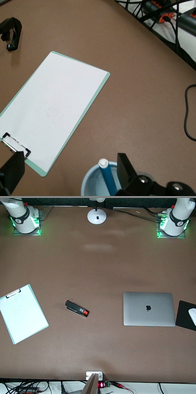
Question: Robot self-check: advance 10 cm in gripper direction; still short of the blue marker located at (108, 176)?
Answer: No

Question: How should I move — left/right, up/down — so the gripper aims at the blue marker located at (108, 176)? Use a full sentence.
Answer: The gripper is lined up with the blue marker located at (108, 176) once it moves 5.0 cm to the right and 6.5 cm down.

